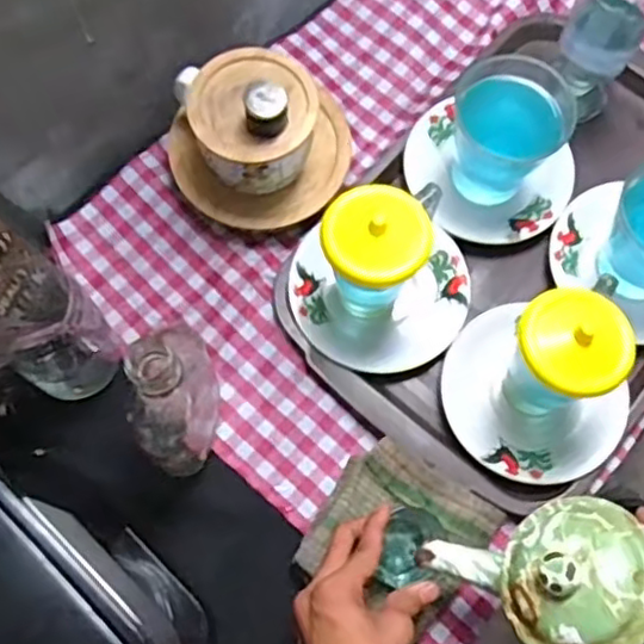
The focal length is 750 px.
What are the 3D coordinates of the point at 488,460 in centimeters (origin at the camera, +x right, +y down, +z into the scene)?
(12.9, 10.8, 57.6)

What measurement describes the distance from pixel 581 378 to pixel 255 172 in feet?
0.948

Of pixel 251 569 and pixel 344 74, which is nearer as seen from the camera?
pixel 251 569

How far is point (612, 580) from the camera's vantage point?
0.406 meters

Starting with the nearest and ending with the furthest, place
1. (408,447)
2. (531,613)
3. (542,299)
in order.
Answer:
1. (531,613)
2. (542,299)
3. (408,447)

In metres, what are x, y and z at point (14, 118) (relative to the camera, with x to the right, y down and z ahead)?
(-0.227, -0.151, 0.557)

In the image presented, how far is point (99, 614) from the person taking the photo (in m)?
0.325

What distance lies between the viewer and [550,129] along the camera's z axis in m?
0.600

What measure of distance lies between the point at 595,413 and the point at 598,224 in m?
0.164

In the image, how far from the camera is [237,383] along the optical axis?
61.6 centimetres

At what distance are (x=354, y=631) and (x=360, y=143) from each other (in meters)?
0.419

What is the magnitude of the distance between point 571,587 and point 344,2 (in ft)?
1.855

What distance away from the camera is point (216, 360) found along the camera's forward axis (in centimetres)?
62.0

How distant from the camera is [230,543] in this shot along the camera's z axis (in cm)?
57.5

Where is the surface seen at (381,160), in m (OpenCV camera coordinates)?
(0.053, -0.145, 0.671)

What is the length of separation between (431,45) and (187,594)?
0.529m

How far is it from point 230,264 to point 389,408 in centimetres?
18.3

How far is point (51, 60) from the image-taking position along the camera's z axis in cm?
54.7

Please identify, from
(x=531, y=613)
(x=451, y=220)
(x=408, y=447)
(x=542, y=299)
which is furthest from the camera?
(x=451, y=220)

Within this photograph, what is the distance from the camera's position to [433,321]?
617mm

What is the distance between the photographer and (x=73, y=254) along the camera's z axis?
641 mm

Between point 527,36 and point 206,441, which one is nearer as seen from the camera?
point 206,441

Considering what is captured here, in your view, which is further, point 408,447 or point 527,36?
point 527,36
